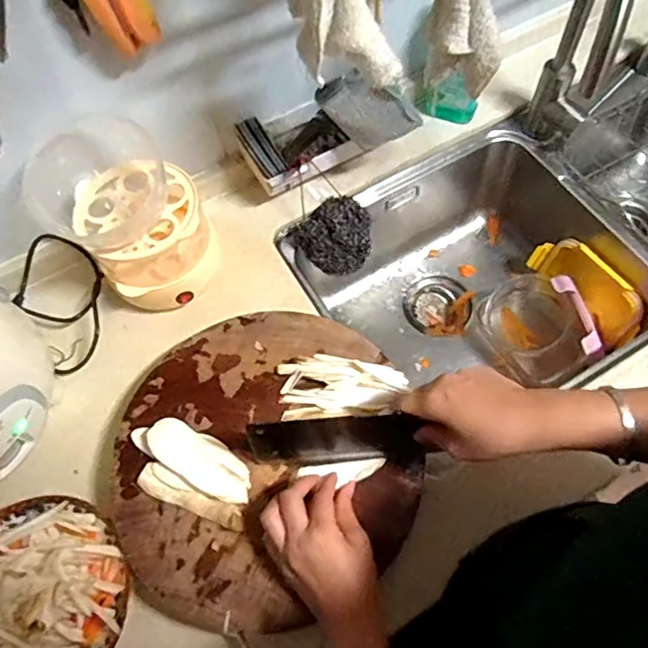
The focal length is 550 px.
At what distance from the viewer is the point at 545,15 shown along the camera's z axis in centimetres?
77.8

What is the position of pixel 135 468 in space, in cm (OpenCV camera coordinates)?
(-19.3, 14.8, 57.9)

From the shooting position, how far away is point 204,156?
73.6 cm

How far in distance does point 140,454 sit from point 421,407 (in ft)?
0.986

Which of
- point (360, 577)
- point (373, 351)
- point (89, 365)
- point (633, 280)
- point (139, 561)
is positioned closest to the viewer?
point (360, 577)

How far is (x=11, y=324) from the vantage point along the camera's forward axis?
0.588 meters

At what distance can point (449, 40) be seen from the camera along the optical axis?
54.4 cm

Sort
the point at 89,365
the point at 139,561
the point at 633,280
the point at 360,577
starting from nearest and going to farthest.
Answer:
the point at 360,577, the point at 139,561, the point at 89,365, the point at 633,280

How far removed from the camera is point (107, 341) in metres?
0.695

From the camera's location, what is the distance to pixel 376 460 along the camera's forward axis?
561mm

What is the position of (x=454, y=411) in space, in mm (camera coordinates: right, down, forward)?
(108, 71, 454)

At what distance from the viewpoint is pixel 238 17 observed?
0.583 meters

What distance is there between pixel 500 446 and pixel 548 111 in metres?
0.543

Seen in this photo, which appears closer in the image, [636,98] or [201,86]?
[201,86]

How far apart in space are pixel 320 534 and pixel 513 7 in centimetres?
75.7

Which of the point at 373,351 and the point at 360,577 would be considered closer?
the point at 360,577

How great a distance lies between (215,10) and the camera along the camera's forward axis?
0.568 metres

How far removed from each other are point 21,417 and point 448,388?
423mm

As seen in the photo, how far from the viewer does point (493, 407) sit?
447mm

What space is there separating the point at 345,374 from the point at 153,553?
0.256 metres

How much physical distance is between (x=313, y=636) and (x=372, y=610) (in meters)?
0.079

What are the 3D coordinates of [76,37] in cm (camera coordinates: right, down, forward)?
(-23.9, -27.8, 52.7)

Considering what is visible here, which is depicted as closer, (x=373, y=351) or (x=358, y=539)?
(x=358, y=539)
